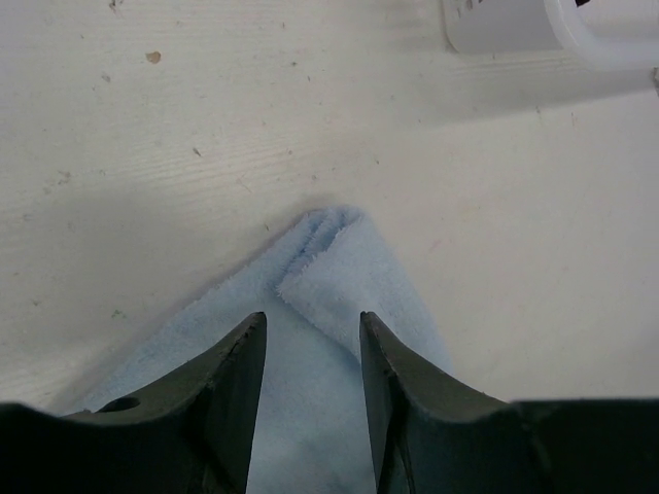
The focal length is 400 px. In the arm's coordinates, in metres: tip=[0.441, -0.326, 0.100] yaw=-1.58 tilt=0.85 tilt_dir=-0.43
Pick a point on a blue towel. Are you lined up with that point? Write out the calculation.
Blue towel: pixel (331, 270)
Spot straight below the gripper: (255, 281)
Error right in the picture ≈ 0.043 m
Error up in the picture ≈ 0.005 m
Picture right, in the arm's axes = (cos(yaw), sin(yaw)) = (cos(-1.58), sin(-1.58)) = (-0.009, -1.000)
Picture up, in the arm's axes = (-sin(yaw), cos(yaw)) = (1.000, -0.009)
Move = error right × picture right + error up × picture up = 0.043 × (-0.009, -1.000) + 0.005 × (1.000, -0.009) = (0.005, -0.043) m
Goal = tip + move = (0.441, -0.326) + (0.005, -0.043) = (0.446, -0.369) m
Length of the move = √(0.005² + (-0.043)²) = 0.043 m
Lined up (within 0.02 m)? 0.043 ≥ 0.02, so no
